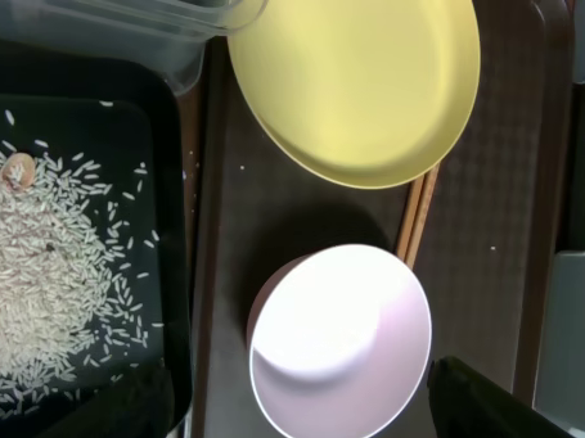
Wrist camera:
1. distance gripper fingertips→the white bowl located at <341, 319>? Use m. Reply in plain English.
Straight-line range from the fingertips to the white bowl located at <341, 319>: 0.193 m.
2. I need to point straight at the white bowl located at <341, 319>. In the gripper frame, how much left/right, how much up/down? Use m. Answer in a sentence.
Aligning the claw with the white bowl located at <341, 319> in the end effector's frame takes 0.030 m right and 0.106 m down.
